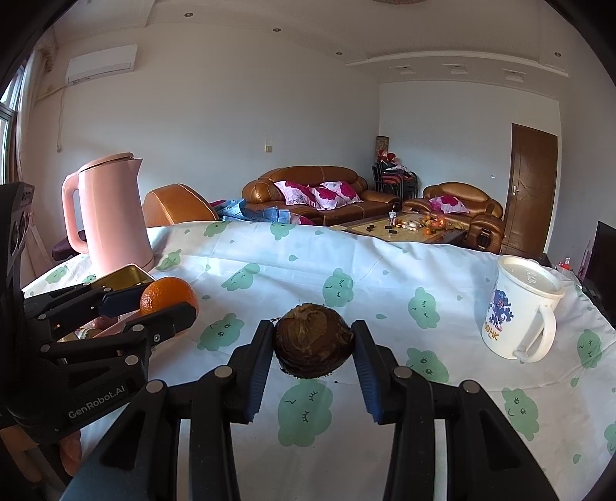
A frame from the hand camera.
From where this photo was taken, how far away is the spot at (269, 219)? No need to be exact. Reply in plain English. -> About 1.58 meters from the camera.
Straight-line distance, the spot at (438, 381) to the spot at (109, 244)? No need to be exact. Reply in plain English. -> Estimated: 0.50 meters.
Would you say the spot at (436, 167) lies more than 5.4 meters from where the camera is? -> No
